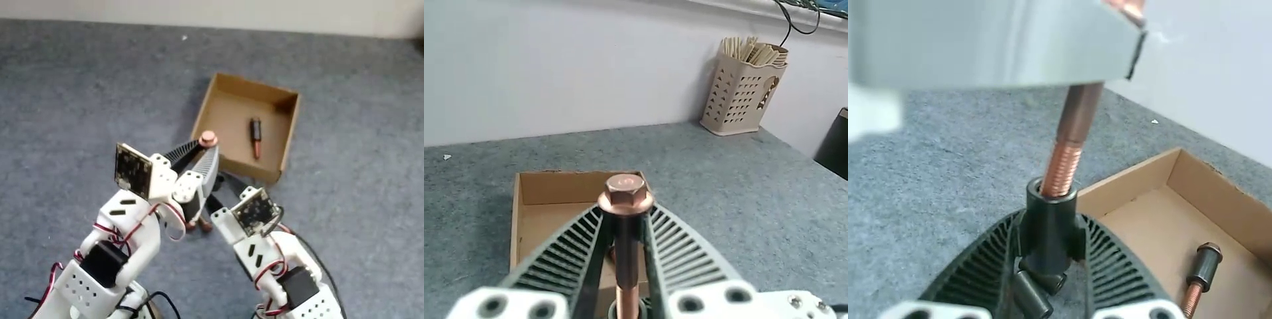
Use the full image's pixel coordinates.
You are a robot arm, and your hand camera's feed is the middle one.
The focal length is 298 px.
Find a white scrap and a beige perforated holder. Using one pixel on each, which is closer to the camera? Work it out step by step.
White scrap: pixel (447, 157), depth ≈ 41.2 cm
Beige perforated holder: pixel (740, 93), depth ≈ 63.4 cm
Comparison: 41.2 < 63.4
Closer to the camera: white scrap
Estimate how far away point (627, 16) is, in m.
0.475
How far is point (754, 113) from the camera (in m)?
0.697
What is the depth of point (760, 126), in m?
0.769
